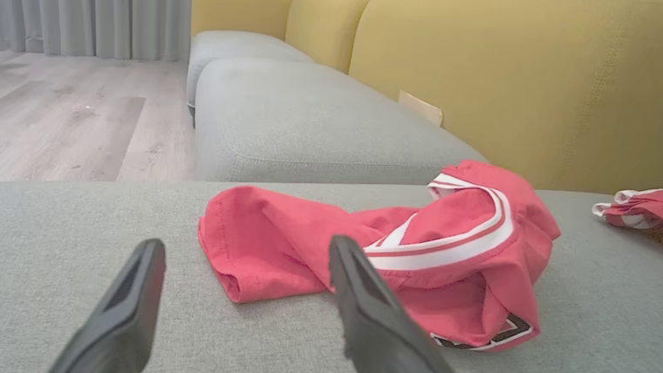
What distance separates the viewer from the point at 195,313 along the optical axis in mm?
284

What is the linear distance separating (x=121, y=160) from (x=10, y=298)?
1.296 m

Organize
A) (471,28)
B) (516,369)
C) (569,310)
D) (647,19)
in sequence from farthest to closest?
(471,28) > (647,19) > (569,310) > (516,369)

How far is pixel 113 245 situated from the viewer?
338mm

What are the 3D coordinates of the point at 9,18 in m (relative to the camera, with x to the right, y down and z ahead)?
(-2.595, -1.394, 3.034)

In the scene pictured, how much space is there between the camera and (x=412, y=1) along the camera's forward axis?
4.611 feet

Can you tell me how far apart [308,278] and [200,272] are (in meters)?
0.086

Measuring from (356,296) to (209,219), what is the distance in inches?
10.99

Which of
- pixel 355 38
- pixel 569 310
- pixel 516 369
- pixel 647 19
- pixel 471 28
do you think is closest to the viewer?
pixel 516 369

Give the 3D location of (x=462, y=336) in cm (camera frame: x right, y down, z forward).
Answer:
(8.4, 9.8, 29.2)

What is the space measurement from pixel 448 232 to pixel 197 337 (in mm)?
188

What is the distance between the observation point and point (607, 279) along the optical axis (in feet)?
1.421

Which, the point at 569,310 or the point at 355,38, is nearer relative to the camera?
the point at 569,310

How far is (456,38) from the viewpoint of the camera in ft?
3.754

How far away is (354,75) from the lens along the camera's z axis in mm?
1749

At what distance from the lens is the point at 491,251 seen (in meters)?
0.296

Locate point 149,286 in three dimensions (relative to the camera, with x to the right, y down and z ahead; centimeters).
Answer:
(-3.8, 2.1, 8.2)

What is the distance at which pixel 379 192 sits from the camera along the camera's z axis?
555 mm

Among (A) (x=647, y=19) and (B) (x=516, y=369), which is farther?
(A) (x=647, y=19)

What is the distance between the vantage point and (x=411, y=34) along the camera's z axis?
1359 mm

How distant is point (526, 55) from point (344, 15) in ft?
3.509

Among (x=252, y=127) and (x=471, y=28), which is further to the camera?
(x=471, y=28)

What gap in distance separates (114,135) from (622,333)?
1.745 meters
